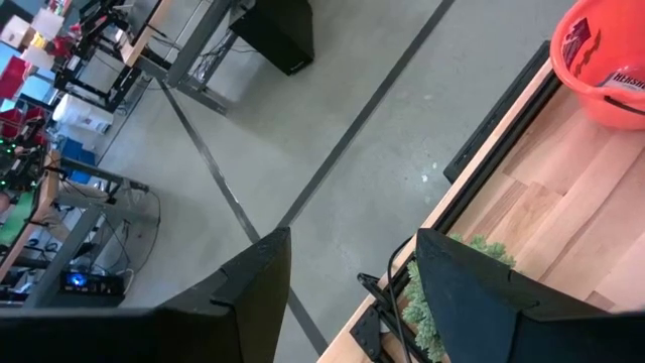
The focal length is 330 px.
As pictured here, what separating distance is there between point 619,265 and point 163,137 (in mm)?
3846

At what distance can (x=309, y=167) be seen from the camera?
6.562 feet

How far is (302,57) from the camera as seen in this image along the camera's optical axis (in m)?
2.27

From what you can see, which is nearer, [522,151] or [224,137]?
[522,151]

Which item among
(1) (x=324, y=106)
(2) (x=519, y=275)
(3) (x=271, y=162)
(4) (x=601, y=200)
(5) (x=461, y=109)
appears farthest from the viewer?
(3) (x=271, y=162)

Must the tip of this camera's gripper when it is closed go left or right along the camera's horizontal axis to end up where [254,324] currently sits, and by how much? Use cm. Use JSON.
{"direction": "left", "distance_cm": 2.5}

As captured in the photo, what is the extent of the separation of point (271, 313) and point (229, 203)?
7.957ft

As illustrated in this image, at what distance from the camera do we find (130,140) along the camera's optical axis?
13.700 feet

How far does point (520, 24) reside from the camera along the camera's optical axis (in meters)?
1.45

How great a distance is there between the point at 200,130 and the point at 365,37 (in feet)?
5.90

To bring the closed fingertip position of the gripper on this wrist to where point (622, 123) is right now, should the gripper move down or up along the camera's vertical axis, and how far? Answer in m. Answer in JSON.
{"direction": "up", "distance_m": 0.096}

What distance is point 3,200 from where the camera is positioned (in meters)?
2.38

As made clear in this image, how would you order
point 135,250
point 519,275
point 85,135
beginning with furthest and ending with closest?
1. point 85,135
2. point 135,250
3. point 519,275

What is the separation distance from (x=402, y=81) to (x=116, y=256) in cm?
315.9

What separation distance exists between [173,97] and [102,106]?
168.1 cm

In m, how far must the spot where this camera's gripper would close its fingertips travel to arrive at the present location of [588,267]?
0.44

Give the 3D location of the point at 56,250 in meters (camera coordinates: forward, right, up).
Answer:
(2.904, -2.416, -0.594)

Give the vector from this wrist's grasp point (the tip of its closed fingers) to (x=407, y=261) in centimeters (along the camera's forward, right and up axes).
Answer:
(41.9, 12.3, -10.6)

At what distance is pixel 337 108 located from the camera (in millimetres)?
2027

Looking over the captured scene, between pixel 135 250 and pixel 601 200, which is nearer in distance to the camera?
pixel 601 200

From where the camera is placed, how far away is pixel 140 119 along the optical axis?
4.19m

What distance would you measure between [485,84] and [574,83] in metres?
1.24

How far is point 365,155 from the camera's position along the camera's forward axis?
176.1 centimetres

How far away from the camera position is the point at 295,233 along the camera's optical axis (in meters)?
1.89

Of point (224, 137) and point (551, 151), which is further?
point (224, 137)

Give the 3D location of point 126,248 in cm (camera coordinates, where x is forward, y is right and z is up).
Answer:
(319.2, -196.1, -63.1)

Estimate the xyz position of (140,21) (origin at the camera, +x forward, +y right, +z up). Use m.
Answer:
(2.283, -1.306, 1.150)
